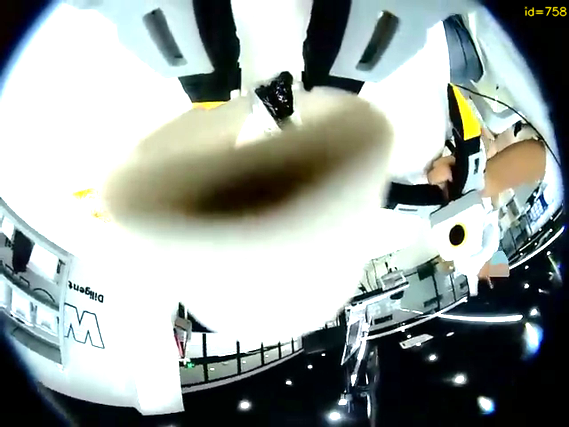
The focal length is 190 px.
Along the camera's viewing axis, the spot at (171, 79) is 100mm out.
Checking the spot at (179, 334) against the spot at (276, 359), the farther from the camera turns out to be the spot at (276, 359).
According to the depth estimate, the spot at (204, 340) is 2684mm from the camera.
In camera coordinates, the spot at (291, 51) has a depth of 95mm.
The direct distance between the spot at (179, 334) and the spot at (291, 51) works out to 2739mm.
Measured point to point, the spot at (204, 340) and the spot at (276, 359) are 2637mm apart.
